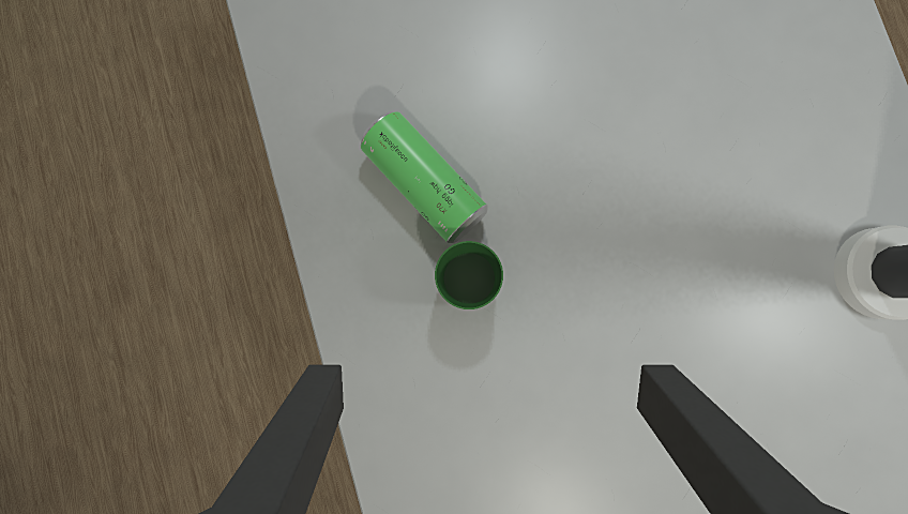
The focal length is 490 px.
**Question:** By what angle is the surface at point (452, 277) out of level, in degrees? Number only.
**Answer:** 0

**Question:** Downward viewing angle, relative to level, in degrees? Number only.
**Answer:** 85

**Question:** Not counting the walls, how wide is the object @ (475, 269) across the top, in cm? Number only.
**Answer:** 6

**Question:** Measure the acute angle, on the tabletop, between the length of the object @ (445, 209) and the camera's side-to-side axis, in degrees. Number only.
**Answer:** 47

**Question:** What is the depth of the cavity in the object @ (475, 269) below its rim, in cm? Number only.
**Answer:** 6

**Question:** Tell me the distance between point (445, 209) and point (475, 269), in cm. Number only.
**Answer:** 8

